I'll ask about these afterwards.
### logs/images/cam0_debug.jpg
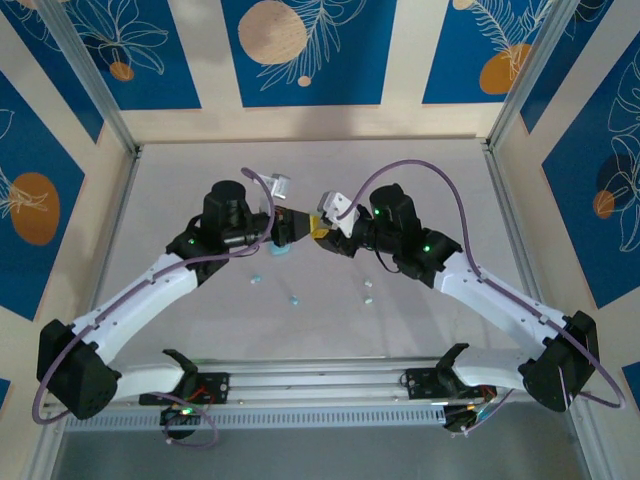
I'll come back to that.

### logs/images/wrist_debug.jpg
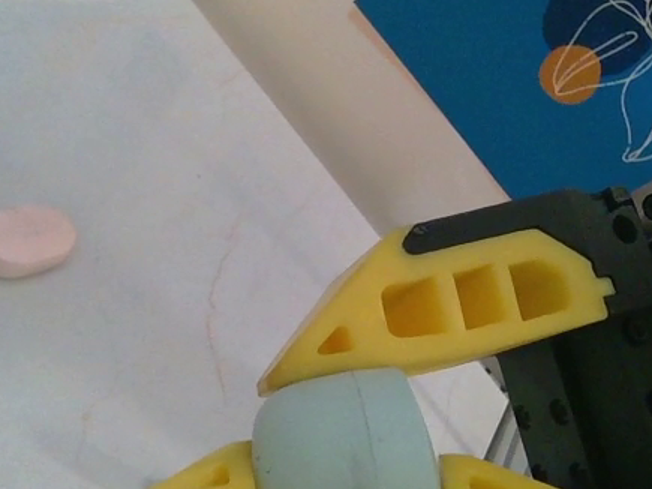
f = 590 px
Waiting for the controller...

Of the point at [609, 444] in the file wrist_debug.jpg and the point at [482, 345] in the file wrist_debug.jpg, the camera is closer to the point at [482, 345] in the file wrist_debug.jpg.
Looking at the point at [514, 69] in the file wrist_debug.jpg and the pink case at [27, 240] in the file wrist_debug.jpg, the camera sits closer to the pink case at [27, 240] in the file wrist_debug.jpg.
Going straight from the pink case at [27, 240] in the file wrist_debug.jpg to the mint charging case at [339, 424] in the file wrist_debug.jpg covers 35.4 cm.
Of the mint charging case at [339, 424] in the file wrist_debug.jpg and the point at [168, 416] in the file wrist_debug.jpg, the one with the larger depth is the point at [168, 416] in the file wrist_debug.jpg.
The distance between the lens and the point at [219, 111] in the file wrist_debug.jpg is 63.0 cm.
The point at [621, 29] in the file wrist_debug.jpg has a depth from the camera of 57.9 cm.
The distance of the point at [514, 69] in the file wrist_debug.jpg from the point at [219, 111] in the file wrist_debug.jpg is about 32.2 cm.
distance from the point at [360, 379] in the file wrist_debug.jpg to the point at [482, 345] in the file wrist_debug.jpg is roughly 2.6 cm
